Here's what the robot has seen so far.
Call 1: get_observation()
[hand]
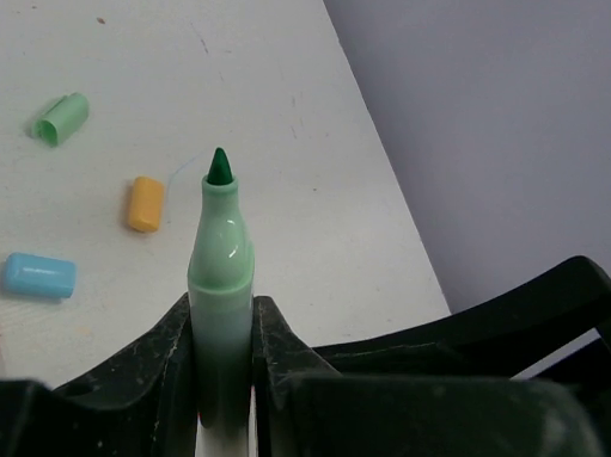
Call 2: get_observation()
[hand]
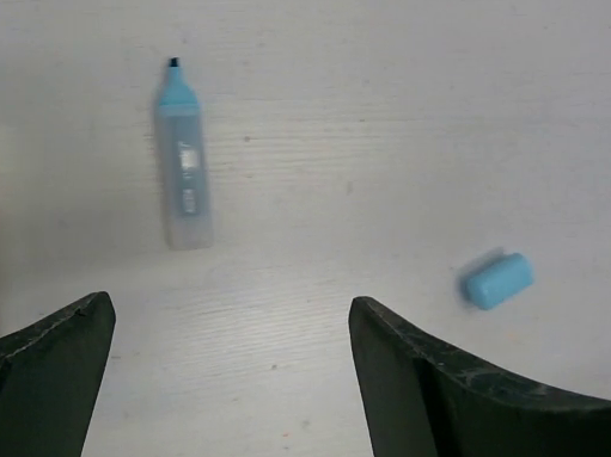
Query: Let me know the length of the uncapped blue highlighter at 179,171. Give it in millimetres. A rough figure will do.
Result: 103
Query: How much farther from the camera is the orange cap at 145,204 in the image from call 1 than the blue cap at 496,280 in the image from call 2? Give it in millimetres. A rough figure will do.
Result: 55
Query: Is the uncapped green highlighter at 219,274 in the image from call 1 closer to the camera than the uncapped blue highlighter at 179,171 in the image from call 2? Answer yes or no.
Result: yes
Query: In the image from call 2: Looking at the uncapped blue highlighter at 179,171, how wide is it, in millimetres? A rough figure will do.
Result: 22
